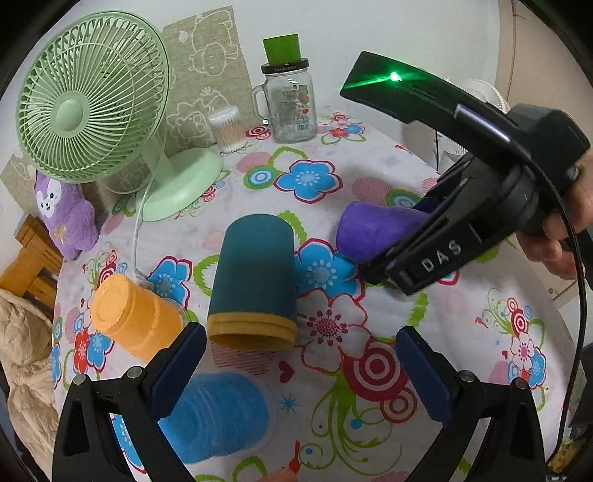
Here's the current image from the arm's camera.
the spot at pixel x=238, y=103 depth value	0.363 m.
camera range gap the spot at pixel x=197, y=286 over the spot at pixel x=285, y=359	0.050 m.
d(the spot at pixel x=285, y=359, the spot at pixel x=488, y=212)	0.170 m.
